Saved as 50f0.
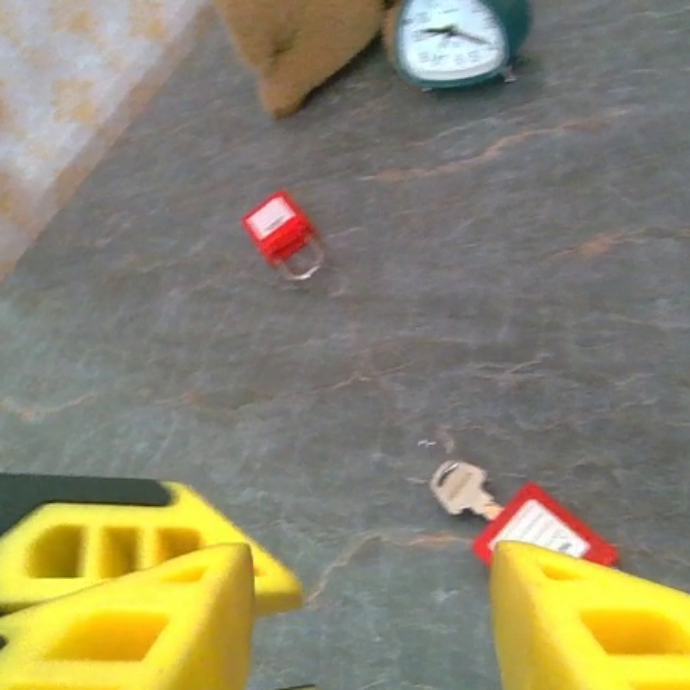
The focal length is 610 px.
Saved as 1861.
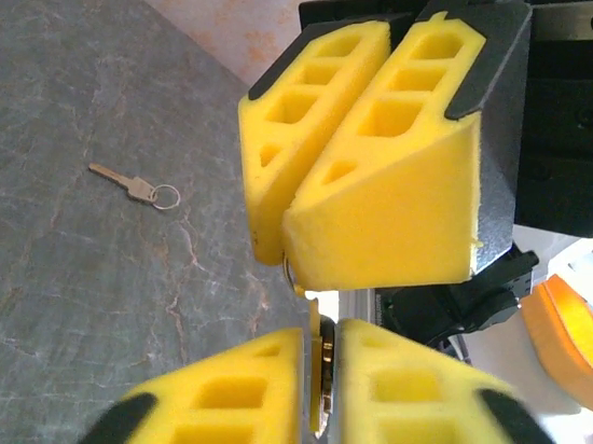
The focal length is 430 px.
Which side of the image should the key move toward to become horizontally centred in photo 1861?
right

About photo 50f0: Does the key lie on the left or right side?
right

